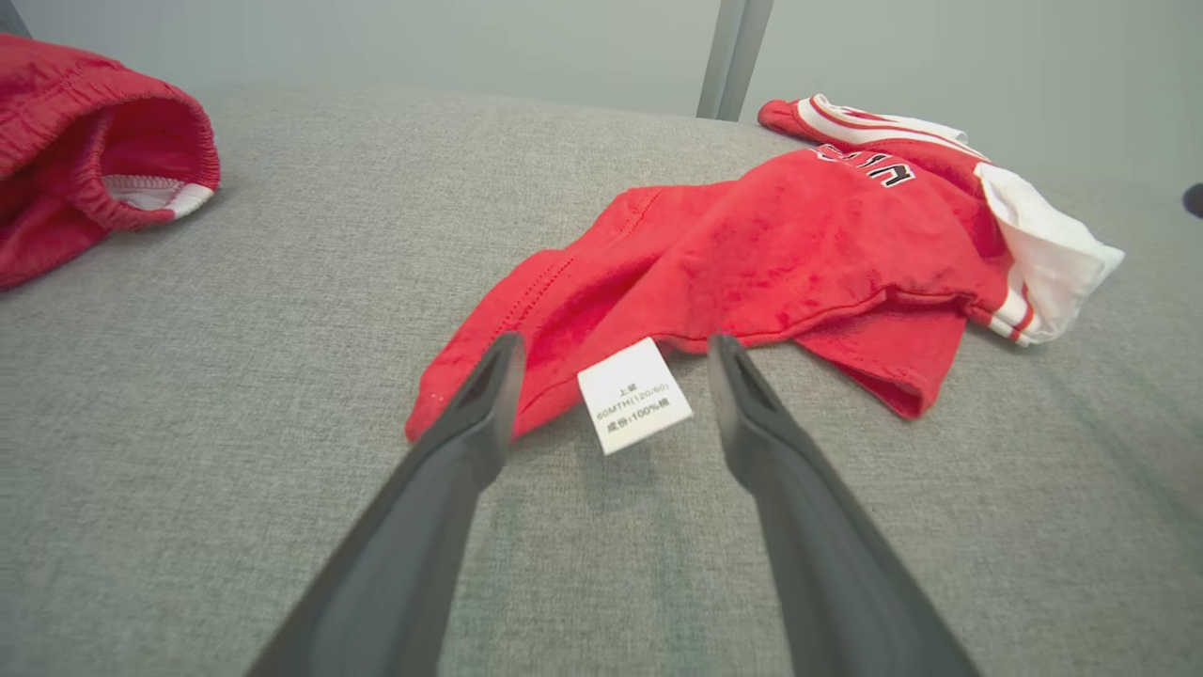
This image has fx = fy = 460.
<question>After a left-right mirror of this image, would the garment seen at (879, 241) sit in the right or left half?</question>
<answer>Left.</answer>
<question>If this photo were rotated 180 degrees, which side would the garment seen at (879, 241) be on, right or left?</question>
<answer>Left.</answer>
